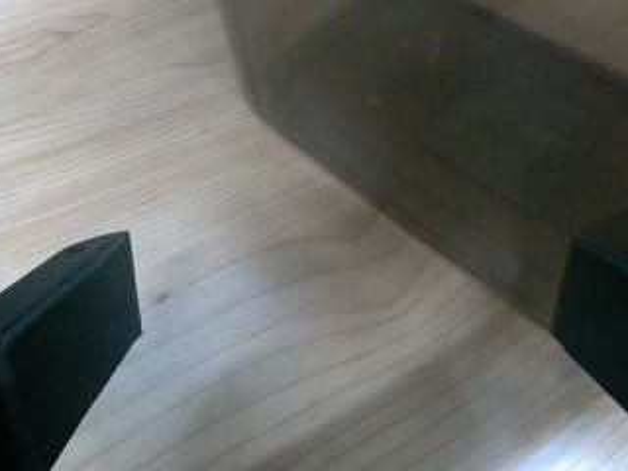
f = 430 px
closer to camera: the point at column 507, row 254 or the point at column 434, row 307?
The point at column 507, row 254 is in front.

closer to camera: the point at column 189, row 165 or the point at column 479, row 311?
The point at column 479, row 311 is in front.

closer to camera: the point at column 601, row 338 or the point at column 389, row 222?
The point at column 601, row 338 is in front.

